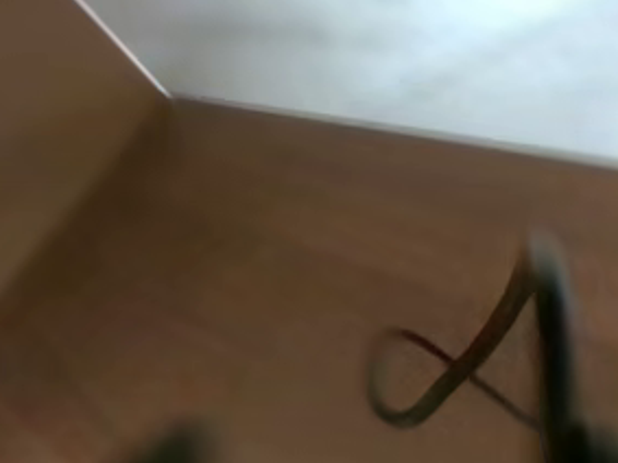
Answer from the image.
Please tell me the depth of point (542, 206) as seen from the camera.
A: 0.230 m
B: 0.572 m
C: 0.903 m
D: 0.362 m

B

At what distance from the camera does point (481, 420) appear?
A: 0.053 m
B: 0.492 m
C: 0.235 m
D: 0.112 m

B

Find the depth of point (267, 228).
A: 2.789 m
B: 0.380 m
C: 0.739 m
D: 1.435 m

C

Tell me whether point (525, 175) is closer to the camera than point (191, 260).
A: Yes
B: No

A

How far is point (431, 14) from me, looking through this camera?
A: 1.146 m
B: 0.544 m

B

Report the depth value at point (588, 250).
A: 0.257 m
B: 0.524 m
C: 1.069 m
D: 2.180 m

B

